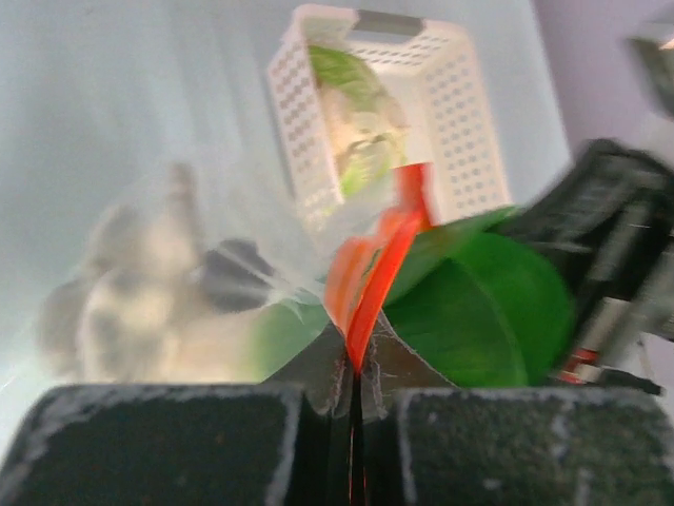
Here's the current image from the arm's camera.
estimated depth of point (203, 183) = 15.2 in
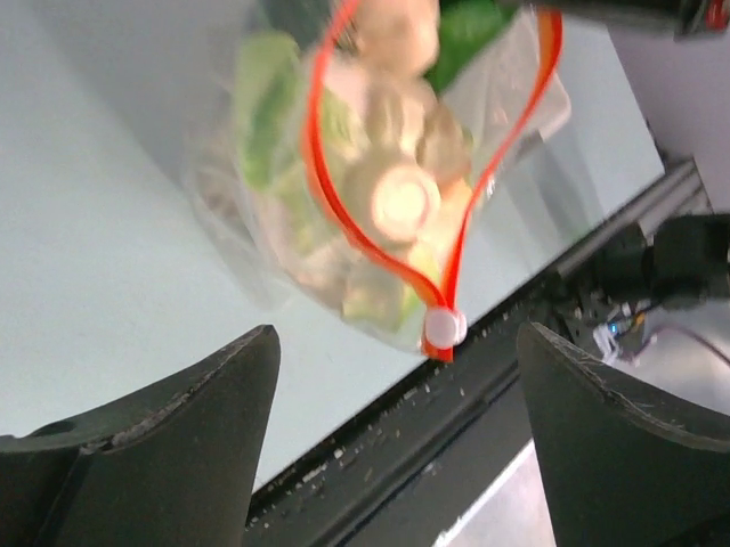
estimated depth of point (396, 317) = 8.6 in
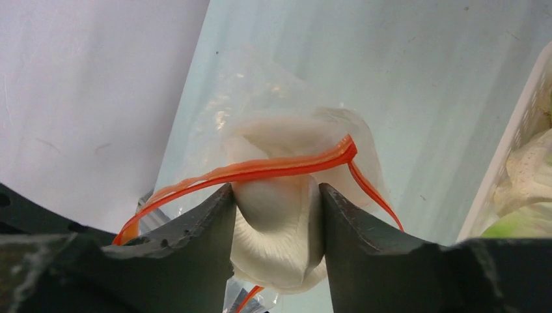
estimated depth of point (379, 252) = 2.5 in
